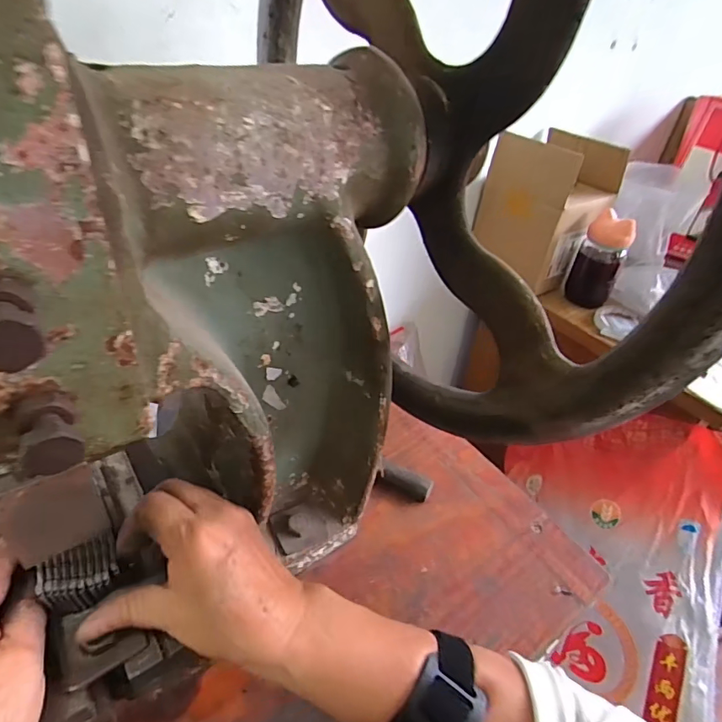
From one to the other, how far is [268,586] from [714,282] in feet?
0.831

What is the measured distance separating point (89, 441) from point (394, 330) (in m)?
0.744

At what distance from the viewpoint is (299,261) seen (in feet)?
0.993

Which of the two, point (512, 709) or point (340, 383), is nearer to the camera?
point (512, 709)

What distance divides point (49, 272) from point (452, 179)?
0.235 m

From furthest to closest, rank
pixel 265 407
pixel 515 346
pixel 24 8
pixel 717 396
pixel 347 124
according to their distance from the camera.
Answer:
pixel 717 396 → pixel 265 407 → pixel 515 346 → pixel 347 124 → pixel 24 8

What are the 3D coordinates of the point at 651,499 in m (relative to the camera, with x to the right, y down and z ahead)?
(0.443, 0.211, 0.739)

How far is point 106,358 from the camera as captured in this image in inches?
6.82

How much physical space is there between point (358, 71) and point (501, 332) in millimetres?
171

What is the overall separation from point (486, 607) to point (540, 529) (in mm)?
99

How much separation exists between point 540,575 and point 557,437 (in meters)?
0.208

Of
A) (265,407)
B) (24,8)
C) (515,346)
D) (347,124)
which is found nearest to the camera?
(24,8)

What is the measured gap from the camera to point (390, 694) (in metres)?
0.244

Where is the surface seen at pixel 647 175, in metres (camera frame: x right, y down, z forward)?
(0.449, -0.291, 0.760)

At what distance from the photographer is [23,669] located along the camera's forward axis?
0.734 feet

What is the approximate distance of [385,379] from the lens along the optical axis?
34.9 centimetres

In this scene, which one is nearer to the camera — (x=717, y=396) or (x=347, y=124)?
(x=347, y=124)

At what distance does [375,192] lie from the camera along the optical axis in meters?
0.270

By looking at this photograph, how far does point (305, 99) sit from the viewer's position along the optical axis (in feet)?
0.755

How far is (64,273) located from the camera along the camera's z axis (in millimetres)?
150

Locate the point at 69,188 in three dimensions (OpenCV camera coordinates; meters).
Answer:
(-0.083, -0.049, 0.138)

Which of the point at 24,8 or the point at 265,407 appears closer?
the point at 24,8

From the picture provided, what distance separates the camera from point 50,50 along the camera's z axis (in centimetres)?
11.9
